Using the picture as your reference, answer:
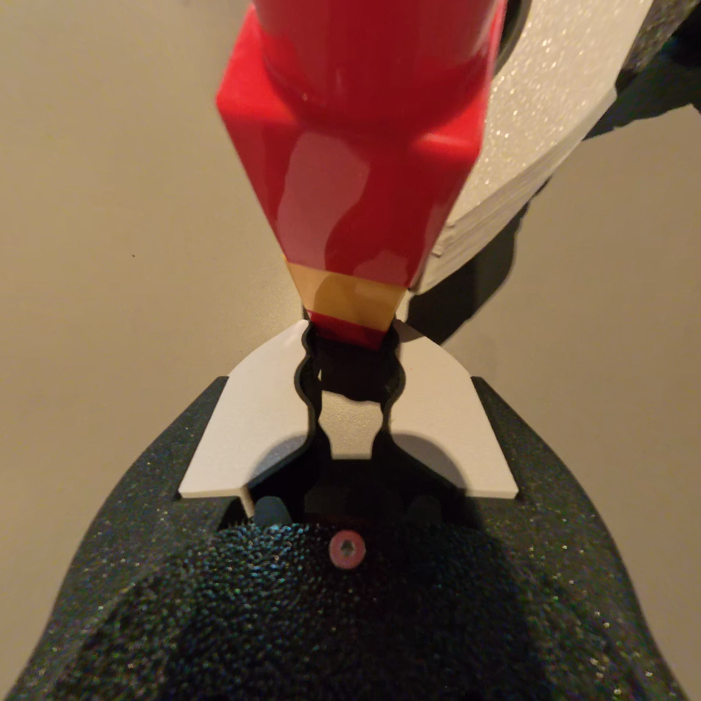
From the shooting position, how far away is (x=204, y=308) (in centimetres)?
14.8

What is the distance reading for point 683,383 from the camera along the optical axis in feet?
0.46

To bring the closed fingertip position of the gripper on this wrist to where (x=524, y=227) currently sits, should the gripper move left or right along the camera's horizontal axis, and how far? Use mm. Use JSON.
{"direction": "right", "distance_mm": 93}

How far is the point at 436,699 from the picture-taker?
3.6cm

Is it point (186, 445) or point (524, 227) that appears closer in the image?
point (186, 445)

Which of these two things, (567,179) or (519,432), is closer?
(519,432)

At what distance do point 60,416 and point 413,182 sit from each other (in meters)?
0.18

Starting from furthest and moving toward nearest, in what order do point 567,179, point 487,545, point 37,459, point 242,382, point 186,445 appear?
point 567,179 > point 37,459 > point 242,382 > point 186,445 > point 487,545

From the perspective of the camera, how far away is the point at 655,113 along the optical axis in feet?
0.56

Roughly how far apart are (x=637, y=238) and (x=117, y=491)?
239 millimetres

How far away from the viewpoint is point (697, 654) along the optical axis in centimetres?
12.0

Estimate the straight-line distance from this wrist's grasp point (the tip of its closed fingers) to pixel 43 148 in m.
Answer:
0.20

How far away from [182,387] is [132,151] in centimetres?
13.8

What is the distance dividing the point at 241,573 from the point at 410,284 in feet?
0.21

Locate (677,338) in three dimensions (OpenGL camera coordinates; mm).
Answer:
(162, 6, -146)

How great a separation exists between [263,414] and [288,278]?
0.294 feet

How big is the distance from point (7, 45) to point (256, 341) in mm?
243

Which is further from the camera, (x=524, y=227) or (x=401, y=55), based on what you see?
(x=524, y=227)

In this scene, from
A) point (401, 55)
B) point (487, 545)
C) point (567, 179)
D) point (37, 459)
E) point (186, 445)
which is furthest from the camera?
point (567, 179)

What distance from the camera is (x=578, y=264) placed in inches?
6.03

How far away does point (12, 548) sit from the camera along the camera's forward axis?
0.414 feet

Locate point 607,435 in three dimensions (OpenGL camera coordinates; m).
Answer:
(0.120, -0.040, -0.137)

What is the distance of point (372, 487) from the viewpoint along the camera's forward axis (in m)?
0.13

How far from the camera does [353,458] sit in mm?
135

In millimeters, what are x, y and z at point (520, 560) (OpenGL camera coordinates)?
(30, -37, -52)

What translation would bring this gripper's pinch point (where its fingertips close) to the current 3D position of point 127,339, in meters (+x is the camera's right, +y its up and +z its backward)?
(-0.109, -0.004, 0.000)

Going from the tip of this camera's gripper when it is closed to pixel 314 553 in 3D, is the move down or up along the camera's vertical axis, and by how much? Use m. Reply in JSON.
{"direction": "down", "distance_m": 0.044}
